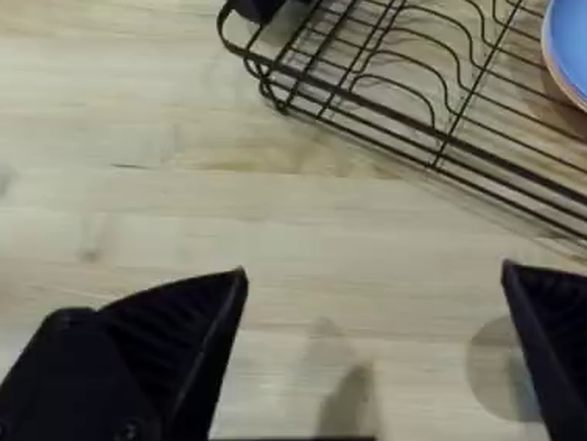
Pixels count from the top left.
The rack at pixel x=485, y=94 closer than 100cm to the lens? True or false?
True

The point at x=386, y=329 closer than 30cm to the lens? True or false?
False

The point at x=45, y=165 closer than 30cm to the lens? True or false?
False

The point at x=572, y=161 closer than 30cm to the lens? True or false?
False

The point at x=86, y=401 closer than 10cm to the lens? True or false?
False

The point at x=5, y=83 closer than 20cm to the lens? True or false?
False

